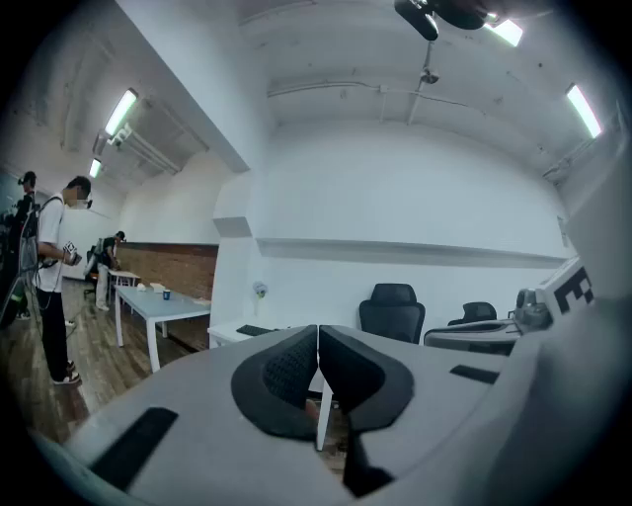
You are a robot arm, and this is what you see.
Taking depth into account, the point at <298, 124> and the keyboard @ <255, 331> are 2.28 meters apart.
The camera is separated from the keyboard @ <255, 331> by 0.84 meters.
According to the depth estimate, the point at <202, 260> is 1.52 meters from the camera.
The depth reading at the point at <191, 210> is 1.57 meters.
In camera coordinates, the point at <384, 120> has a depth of 1.41 meters.
